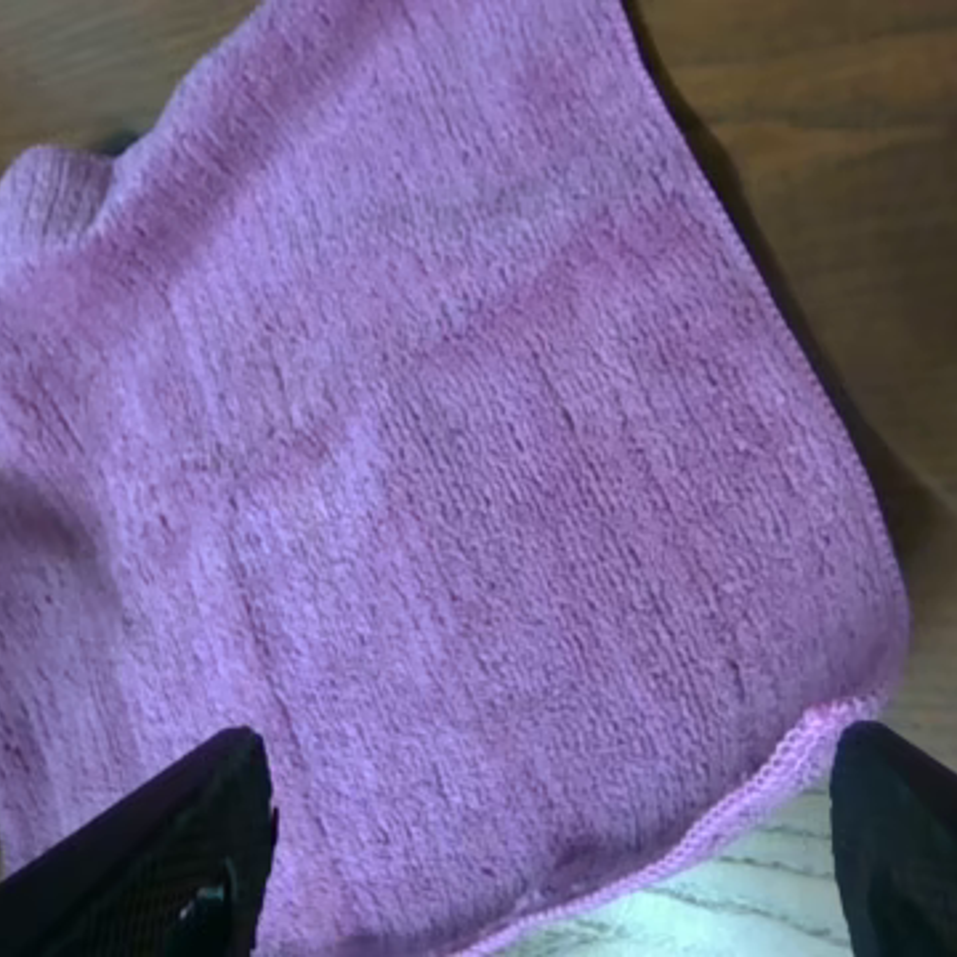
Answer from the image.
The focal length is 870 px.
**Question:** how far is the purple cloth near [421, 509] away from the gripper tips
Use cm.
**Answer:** 14.2 cm.

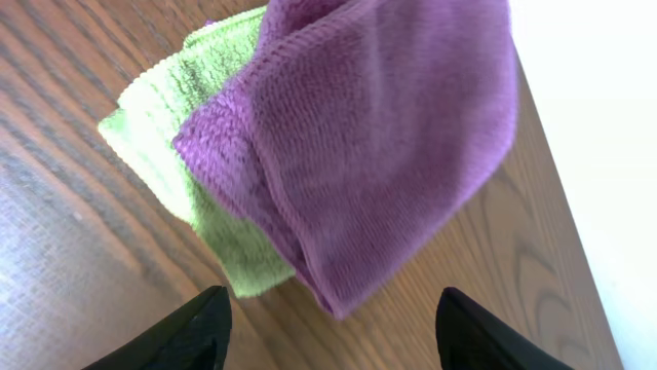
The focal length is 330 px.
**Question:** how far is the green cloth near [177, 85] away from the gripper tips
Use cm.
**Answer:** 9.6 cm.

